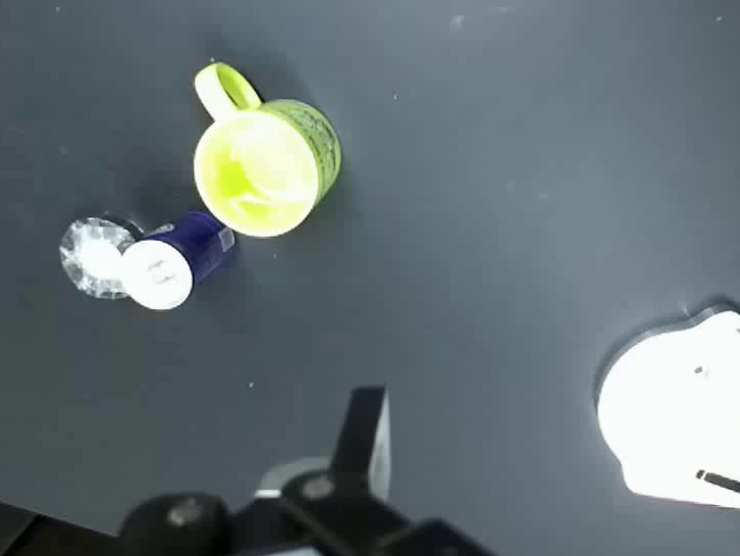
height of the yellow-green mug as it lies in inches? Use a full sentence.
The yellow-green mug rises 3.9 inches from the table.
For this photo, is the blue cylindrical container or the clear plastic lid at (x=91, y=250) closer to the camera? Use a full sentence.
Of the blue cylindrical container and the clear plastic lid at (x=91, y=250), the shallower in depth is the blue cylindrical container.
